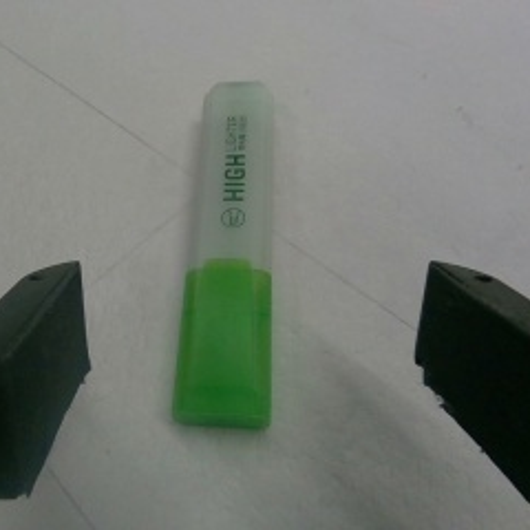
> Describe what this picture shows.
A highlighter with a green end lies on a pale surface between the two dark fingers of a gripper.
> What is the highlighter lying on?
The highlighter is lying on a pale, whitish surface with thin lines on it.
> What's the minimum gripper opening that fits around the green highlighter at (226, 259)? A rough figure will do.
My estimate is 2 cm.
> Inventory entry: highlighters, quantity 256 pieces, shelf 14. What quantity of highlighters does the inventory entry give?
256 pieces
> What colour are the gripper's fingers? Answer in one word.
Black
